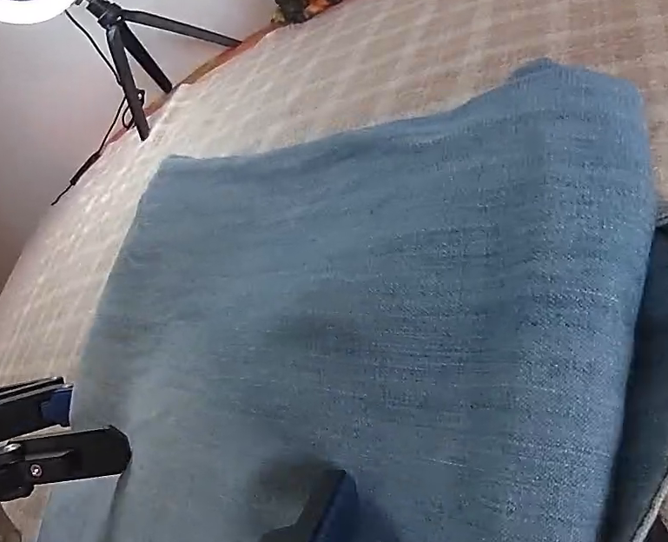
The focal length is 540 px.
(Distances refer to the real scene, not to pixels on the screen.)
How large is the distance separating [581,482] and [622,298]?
0.118 feet

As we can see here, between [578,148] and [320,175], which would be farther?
[320,175]

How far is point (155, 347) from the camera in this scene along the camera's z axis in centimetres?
19.9

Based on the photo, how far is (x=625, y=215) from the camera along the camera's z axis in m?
0.097

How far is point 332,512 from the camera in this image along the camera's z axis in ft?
0.321

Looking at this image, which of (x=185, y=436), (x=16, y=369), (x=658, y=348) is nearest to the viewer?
(x=658, y=348)

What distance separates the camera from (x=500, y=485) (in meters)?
0.088

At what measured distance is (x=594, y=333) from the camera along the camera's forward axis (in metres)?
0.089

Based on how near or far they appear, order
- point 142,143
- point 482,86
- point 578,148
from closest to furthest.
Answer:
point 578,148, point 482,86, point 142,143

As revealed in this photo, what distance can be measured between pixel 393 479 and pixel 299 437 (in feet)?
0.102

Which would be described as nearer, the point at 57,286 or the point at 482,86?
the point at 482,86

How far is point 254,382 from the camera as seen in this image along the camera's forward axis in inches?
5.83

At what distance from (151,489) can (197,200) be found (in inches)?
4.65

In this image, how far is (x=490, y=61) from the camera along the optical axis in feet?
0.825

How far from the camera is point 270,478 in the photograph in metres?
0.129

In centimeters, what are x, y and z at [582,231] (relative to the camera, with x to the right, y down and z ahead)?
(4.9, -0.9, 9.9)

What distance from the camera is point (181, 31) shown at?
60.3cm

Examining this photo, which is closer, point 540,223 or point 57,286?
point 540,223

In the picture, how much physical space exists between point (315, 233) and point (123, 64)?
21.13 inches

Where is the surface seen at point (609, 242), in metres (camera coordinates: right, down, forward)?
(0.053, -0.007, 0.095)

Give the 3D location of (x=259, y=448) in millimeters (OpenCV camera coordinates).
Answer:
(-21, 46, 136)

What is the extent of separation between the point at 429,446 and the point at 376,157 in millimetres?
89
